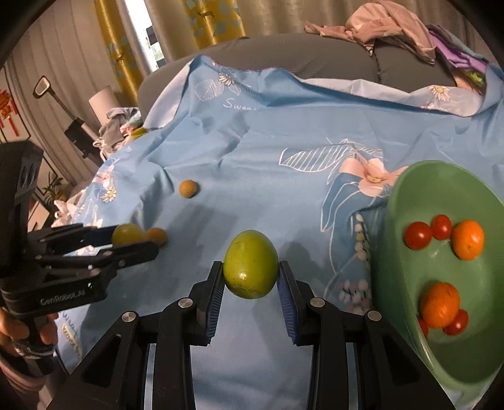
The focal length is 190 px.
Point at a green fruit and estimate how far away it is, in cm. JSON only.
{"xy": [251, 261], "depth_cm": 10.1}
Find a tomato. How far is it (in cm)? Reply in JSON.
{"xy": [417, 234], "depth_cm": 13.6}
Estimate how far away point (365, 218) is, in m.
0.153
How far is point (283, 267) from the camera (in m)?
0.109
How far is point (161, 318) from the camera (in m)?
0.064
